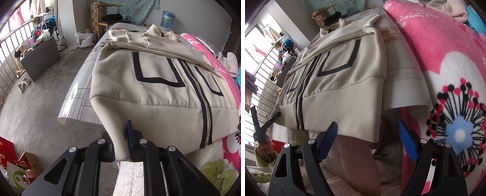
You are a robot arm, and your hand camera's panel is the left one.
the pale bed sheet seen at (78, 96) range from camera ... 15.7 centimetres.
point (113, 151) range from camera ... 7.0 centimetres.
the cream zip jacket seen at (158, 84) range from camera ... 16.8 centimetres.
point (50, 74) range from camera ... 89.8 centimetres.
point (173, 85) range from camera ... 17.1 centimetres.
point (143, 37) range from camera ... 26.7 centimetres.
